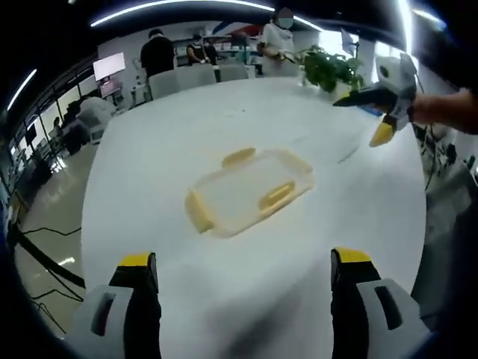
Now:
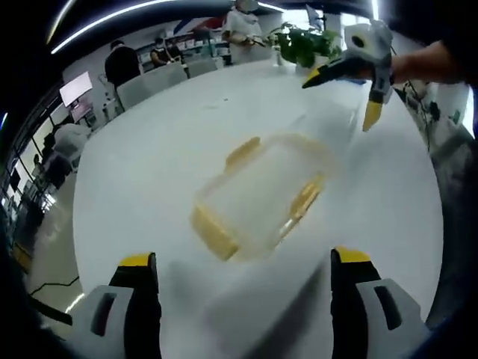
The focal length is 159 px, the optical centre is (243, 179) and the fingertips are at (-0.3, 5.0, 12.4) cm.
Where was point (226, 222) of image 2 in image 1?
[209, 207]
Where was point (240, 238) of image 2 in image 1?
[217, 220]
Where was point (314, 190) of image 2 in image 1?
[284, 196]
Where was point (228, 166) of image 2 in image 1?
[223, 167]
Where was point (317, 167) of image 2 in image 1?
[295, 179]
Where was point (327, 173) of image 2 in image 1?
[303, 188]
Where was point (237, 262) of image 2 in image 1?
[210, 236]
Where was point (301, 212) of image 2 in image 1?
[268, 211]
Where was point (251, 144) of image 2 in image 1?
[246, 153]
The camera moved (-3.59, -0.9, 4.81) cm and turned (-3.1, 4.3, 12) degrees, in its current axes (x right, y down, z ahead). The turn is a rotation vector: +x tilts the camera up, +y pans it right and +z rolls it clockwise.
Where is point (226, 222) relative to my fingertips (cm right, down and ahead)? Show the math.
Match in image 1: (209, 207)
Lens distortion: small
Corrected for the turn = (209, 207) rotated by (3.1, -4.3, -12) degrees = (203, 206)
Disparity in x = 203 − 226 = -23 px
Pixels from centre = 203 − 243 = -40 px
Depth = (focal length × move right − pixels from centre × move ahead) ÷ disparity = (159 × (-3.59) − (-40) × 4.81) ÷ (-23) = (-570.81 − (-192.4)) ÷ (-23) = -378.41 ÷ (-23) = 16.5 cm
Right of the camera ≈ -1.9 cm
Down from the camera ≈ 4.7 cm
Offset = (right, down, depth) − fingertips = (-1.9, 4.7, 16.5) − (-0.3, 5.0, 12.4) = (-1.6, -0.3, 4.1) cm
Would closing now pinch that exact spot? no
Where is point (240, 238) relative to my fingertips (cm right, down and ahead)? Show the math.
Match in image 1: (217, 220)
Lens distortion: small
Corrected for the turn = (217, 220) rotated by (3.1, -4.3, -12) degrees = (213, 217)
Disparity in x = 213 − 240 = -27 px
Pixels from centre = 213 − 243 = -30 px
Depth = (focal length × move right − pixels from centre × move ahead) ÷ disparity = (159 × (-3.59) − (-30) × 4.81) ÷ (-27) = (-570.81 − (-144.3)) ÷ (-27) = -426.51 ÷ (-27) = 15.8 cm
Right of the camera ≈ -0.3 cm
Down from the camera ≈ 6.3 cm
Offset = (right, down, depth) − fingertips = (-0.3, 6.3, 15.8) − (-0.3, 5.0, 12.4) = (0.0, 1.3, 3.4) cm
Would closing now pinch that exact spot? no
